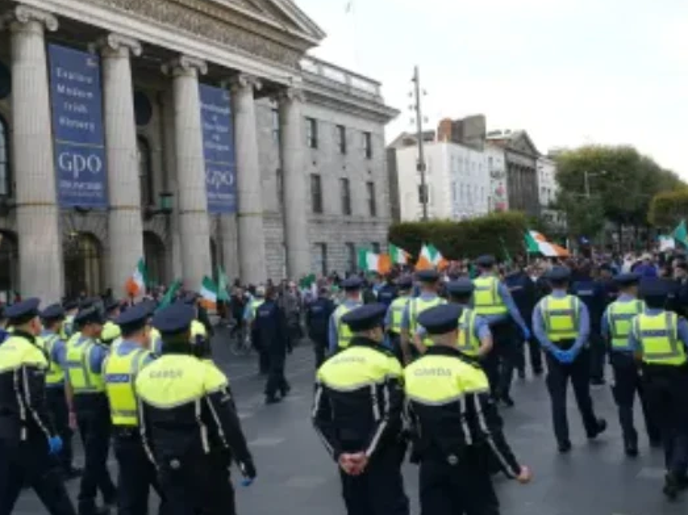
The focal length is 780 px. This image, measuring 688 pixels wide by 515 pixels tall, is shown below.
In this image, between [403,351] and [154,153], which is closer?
[403,351]

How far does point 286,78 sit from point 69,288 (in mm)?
13044

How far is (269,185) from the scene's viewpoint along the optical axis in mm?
37775

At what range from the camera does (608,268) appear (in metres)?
20.1

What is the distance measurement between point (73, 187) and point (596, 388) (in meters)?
15.2

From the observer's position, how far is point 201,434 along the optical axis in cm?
479

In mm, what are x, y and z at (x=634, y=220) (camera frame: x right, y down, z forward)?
(27798, -3734, 78878)

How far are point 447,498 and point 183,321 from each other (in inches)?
74.8

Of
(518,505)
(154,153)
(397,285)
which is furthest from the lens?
(154,153)

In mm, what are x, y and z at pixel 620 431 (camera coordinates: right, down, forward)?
(3145, 1999, 9487)

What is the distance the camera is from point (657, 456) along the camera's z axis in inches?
326

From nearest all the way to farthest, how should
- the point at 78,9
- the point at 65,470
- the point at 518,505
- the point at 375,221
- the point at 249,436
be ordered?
1. the point at 518,505
2. the point at 65,470
3. the point at 249,436
4. the point at 78,9
5. the point at 375,221

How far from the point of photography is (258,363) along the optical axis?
1854 cm

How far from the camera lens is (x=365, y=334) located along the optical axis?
4.82 metres

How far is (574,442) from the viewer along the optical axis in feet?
29.9

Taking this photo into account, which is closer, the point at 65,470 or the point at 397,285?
the point at 65,470

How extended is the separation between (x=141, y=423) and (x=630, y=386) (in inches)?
217

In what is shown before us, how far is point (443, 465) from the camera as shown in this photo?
4416 millimetres

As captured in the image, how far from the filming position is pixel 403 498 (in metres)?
4.59

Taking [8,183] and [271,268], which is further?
[271,268]

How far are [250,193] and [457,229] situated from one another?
19.0 m

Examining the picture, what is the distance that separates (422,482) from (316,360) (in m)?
11.8

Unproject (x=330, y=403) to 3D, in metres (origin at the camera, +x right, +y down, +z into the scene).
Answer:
(-0.09, 0.88, 4.74)
